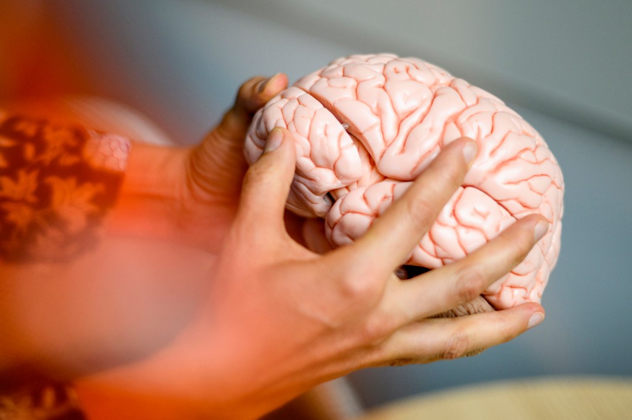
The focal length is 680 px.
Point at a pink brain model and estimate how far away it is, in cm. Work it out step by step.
Position in the image: (399, 142)
Endpoints: (272, 99), (560, 226)
Span in pixels = √((560 - 272)² + (226 - 99)²) = 315 px
Actual span ≈ 15.5 cm
Depth = focal length × actual span / span in pixels = 680 × 15.5 / 315 = 33.5 cm
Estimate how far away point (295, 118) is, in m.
0.342
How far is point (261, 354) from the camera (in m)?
0.308
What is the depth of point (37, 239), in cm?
40.3
